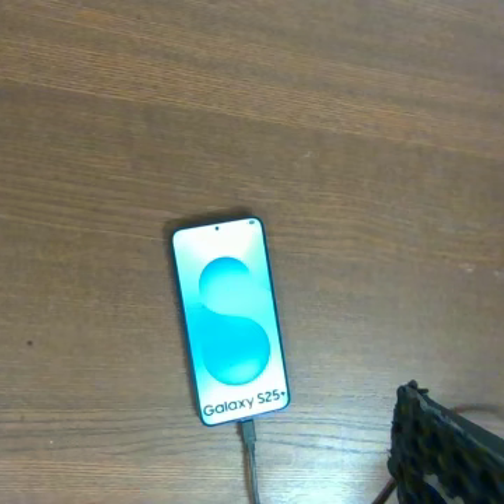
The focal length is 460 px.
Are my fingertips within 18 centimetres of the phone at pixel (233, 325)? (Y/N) N.
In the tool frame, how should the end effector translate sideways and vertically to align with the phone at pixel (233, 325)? 3.7 centimetres right and 13.8 centimetres down.
